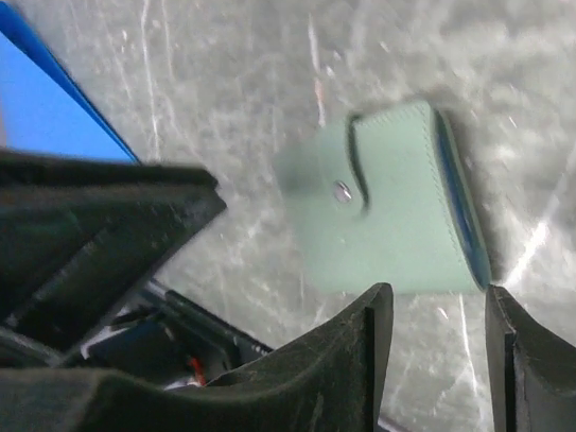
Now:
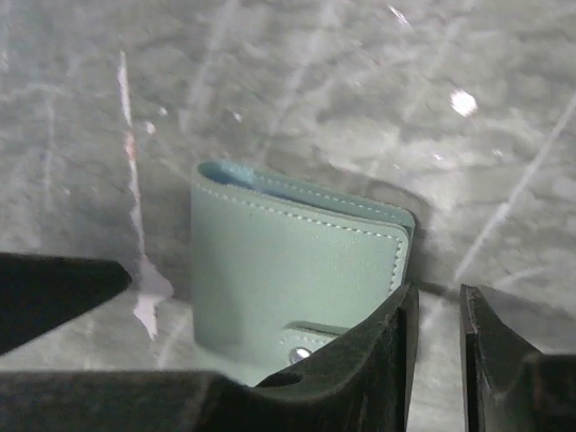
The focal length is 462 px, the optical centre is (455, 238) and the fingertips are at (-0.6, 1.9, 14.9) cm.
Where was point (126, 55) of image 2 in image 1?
[312, 16]
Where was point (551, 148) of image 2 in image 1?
out of view
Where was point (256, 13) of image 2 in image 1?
out of view
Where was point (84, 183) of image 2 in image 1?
[293, 126]
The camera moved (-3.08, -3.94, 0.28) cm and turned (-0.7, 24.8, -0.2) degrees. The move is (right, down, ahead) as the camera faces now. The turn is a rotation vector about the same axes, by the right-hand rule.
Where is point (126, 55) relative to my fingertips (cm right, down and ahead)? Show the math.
Same point in image 1: (312, 16)
Lens distortion: small
Corrected for the turn = (312, 16) rotated by (0.7, -24.8, 0.2) degrees = (38, -57)
Disparity in y = -57 - 55 = -112 px
Pixels from centre = -57 - 238 = -295 px
Depth = (focal length * move down - pixels from centre * move ahead) / disparity = (462 * (-3.94) - (-295) * 0.28) / (-112) = (-1820.28 - (-82.6)) / (-112) = -1737.68 / (-112) = 15.5 cm
Right of the camera ≈ -11.2 cm
Down from the camera ≈ -6.2 cm
From the fingertips = (right, down, depth) - fingertips = (-11.2, -6.2, 15.5) - (-0.6, 1.9, 14.9) = (-10.6, -8.1, 0.6) cm
If I closed now, would that point be between the fingertips? no
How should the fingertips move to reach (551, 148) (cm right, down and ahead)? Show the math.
Same point in image 1: out of view, so can't triangulate
Depth by eye ≈ 13.4 cm
Right of the camera = (x - centre x) * depth / focal length = (551 - 455) * 13.4 / 462 = 2.8 cm
Down from the camera = (y - centre y) * depth / focal length = (148 - 238) * 13.4 / 462 = -2.6 cm
From the fingertips = (right, down, depth) - fingertips = (2.8, -2.6, 13.4) - (-0.6, 1.9, 14.9) = (3.4, -4.5, -1.5) cm
If I closed now, would that point be between the fingertips? no
